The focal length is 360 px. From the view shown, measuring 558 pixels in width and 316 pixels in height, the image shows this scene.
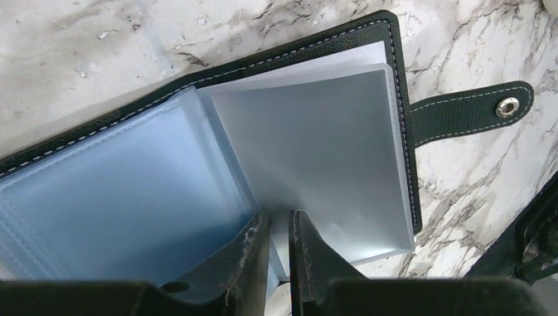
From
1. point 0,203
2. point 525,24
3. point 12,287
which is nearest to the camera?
point 12,287

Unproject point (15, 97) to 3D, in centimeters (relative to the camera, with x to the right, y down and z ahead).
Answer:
(-7.2, -1.6, 10.3)

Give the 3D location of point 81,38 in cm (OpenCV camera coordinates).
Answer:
(-5.7, -3.4, 10.8)

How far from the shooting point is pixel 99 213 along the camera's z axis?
11.4 cm

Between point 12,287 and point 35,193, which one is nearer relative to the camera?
point 12,287

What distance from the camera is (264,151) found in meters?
0.13

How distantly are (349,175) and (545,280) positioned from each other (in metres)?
0.43

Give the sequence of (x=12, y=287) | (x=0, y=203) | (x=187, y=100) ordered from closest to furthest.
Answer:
(x=12, y=287)
(x=0, y=203)
(x=187, y=100)

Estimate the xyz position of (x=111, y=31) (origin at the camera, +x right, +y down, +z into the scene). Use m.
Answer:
(-0.050, -0.038, 0.111)

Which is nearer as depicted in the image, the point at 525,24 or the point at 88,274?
the point at 88,274

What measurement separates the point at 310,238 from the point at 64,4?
9.6 cm

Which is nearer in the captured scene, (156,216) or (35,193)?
(35,193)

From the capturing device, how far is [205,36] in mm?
127

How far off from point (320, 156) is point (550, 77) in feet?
0.90

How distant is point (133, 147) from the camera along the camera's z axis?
0.12 metres

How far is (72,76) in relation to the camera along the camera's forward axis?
108mm

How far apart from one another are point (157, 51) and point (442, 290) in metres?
0.11

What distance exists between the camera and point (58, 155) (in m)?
0.11

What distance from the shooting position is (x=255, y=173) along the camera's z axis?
0.14 metres

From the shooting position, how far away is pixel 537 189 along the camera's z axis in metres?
0.33

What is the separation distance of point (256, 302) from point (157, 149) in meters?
0.06

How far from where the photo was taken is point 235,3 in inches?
5.10

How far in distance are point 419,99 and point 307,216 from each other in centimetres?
11.0
